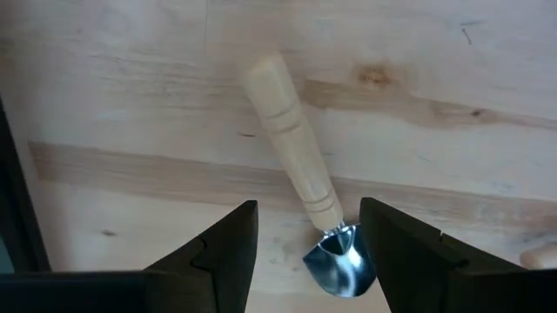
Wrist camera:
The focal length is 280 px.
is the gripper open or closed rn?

Open, fingers apart

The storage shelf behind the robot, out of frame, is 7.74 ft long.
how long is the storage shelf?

7.74 ft

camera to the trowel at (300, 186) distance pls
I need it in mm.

137 mm.

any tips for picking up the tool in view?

Grasp it around the middle of the wooden handle, since the shiny metal end is curved and could slip.

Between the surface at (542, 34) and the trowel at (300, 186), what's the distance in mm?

124 mm.

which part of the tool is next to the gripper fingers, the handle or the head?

Head

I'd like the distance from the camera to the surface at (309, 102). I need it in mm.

128 mm.

